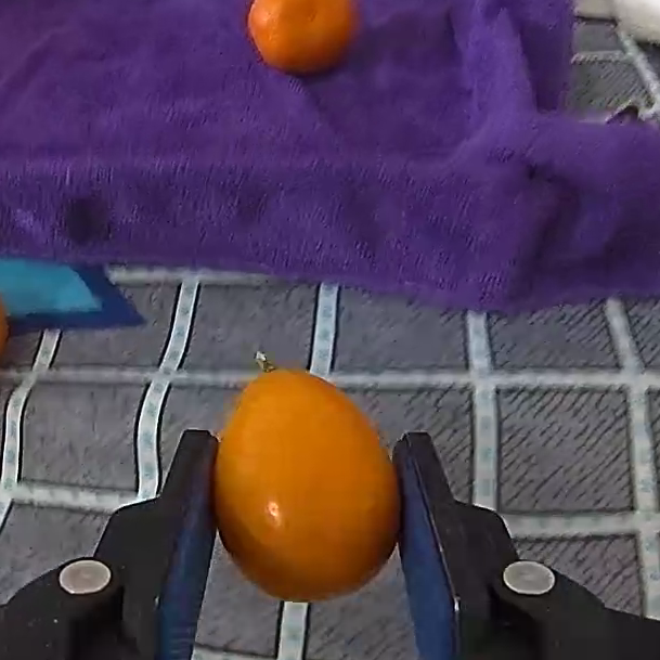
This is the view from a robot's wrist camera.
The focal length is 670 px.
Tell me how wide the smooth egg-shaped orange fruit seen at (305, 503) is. 3.0cm
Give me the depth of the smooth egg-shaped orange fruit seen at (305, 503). 9.8cm
